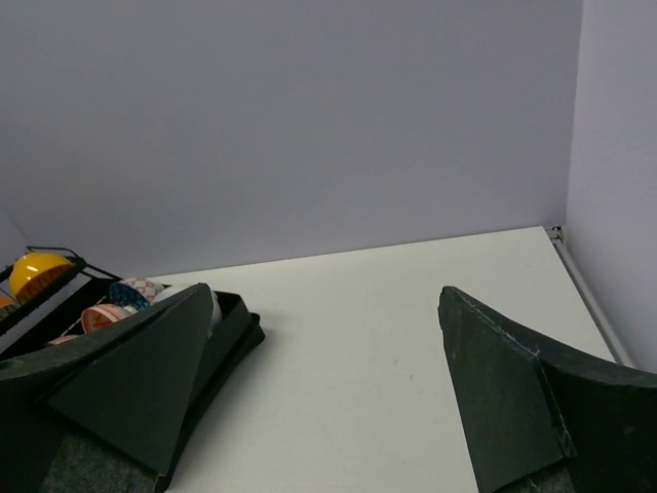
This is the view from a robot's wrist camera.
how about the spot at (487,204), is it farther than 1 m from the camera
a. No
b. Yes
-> a.
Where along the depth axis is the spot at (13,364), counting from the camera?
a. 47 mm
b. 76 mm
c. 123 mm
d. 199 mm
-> b.
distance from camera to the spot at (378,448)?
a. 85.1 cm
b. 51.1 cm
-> b.
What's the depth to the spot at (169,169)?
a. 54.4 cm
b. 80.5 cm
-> b.
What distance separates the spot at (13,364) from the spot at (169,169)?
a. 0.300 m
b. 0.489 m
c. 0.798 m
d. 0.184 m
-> c.
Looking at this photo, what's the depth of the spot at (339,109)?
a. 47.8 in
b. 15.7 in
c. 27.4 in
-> c.
